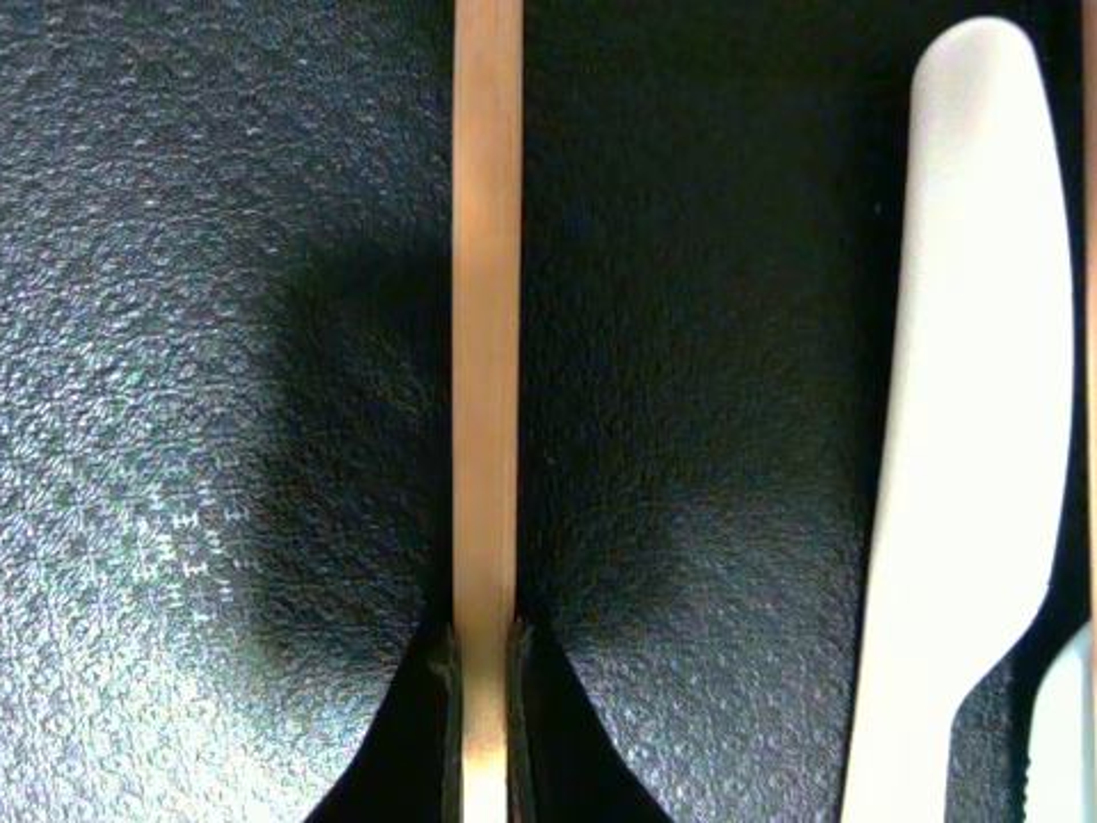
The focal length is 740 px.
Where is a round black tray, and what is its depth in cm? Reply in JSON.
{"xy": [55, 346], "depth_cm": 8.9}
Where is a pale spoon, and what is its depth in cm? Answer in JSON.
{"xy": [961, 414], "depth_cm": 9.2}
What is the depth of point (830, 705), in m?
0.103
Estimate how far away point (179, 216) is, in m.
0.086
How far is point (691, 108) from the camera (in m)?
0.086
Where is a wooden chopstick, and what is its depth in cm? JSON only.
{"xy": [487, 275], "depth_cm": 8.8}
